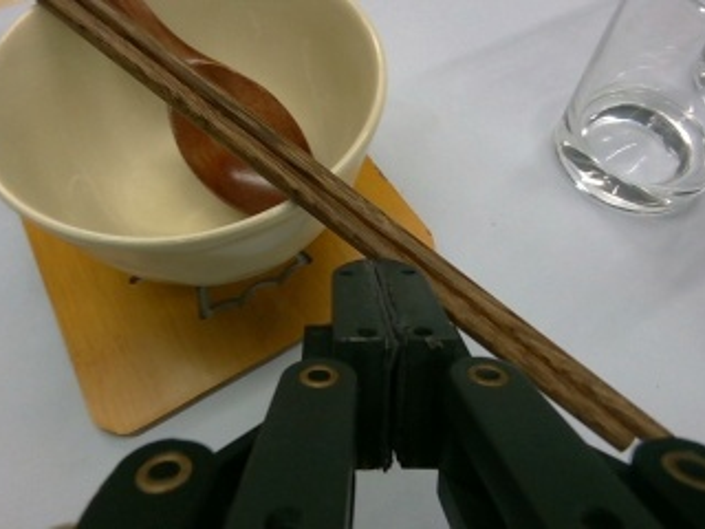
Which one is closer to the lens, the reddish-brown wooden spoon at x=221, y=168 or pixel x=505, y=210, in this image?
reddish-brown wooden spoon at x=221, y=168
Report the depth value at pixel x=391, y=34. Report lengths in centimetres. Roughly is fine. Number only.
25
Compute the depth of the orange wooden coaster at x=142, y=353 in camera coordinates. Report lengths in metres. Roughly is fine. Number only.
0.17
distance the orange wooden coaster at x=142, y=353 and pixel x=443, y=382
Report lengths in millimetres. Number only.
128
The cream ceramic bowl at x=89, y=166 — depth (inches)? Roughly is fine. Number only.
7
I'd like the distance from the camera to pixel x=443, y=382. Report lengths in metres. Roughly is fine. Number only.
0.07
